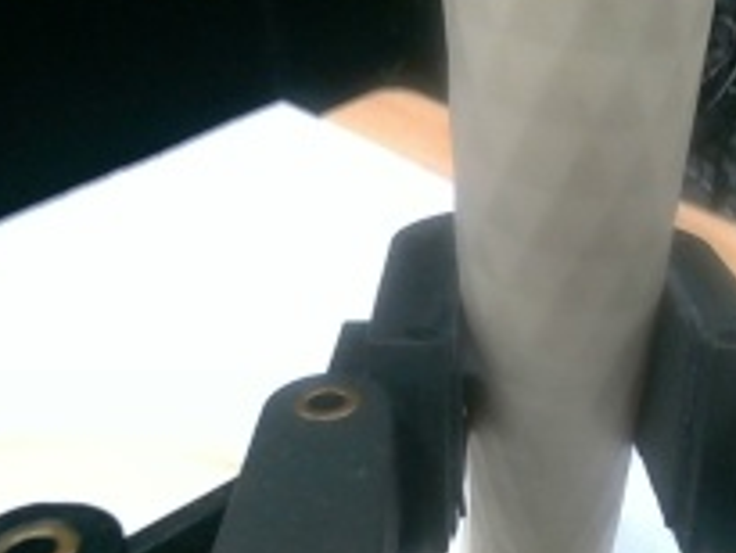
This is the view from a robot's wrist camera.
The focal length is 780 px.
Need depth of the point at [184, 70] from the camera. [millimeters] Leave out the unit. 1238
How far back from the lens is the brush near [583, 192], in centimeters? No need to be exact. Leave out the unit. 7
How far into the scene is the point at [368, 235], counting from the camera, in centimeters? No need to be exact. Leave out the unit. 40
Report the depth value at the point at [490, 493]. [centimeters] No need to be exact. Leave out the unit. 11
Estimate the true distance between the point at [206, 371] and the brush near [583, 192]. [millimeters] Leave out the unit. 275
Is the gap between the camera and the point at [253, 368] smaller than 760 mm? yes
